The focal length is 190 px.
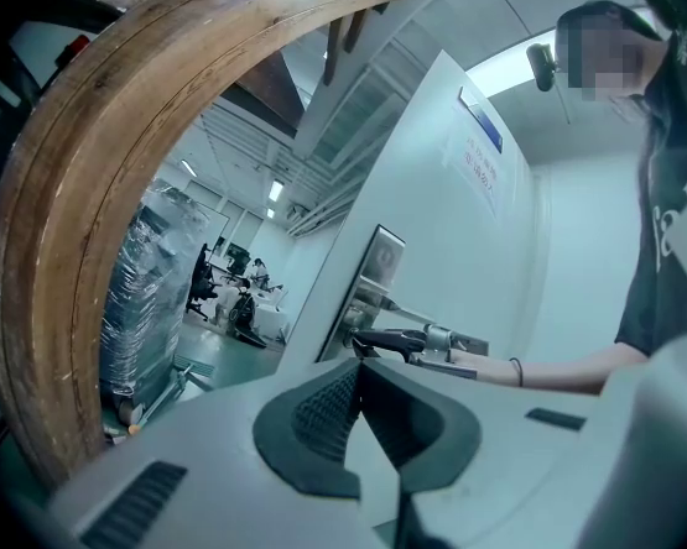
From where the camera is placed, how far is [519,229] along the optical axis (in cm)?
57.0

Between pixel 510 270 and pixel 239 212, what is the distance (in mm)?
5019

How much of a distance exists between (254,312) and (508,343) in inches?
132.75

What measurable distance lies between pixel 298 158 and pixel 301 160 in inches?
1.60

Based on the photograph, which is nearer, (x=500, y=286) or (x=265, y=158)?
(x=500, y=286)

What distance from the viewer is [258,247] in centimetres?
393.3

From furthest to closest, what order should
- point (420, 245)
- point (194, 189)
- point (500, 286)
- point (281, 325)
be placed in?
point (194, 189), point (281, 325), point (500, 286), point (420, 245)

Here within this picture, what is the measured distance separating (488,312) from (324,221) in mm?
3374

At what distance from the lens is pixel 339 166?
222.0 cm

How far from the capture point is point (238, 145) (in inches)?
103.06

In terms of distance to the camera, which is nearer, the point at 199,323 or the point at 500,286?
the point at 500,286

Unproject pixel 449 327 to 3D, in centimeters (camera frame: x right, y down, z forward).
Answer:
(26.2, 13.4, 41.6)

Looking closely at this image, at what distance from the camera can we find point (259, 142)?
2369 mm

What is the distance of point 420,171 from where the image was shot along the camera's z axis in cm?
34.0

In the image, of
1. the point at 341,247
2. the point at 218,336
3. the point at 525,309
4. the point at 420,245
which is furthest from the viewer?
the point at 218,336

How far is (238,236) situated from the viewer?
401.9 cm

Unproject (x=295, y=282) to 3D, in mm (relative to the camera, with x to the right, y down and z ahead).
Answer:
(-996, 170, 3819)

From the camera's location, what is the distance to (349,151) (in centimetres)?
188.2

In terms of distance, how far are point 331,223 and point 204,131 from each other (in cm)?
292.3

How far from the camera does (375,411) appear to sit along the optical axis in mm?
91

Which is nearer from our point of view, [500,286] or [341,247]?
[341,247]

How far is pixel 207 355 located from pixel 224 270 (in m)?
3.255

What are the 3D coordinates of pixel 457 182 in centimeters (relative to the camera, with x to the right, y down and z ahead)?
(28.4, -23.1, 38.8)
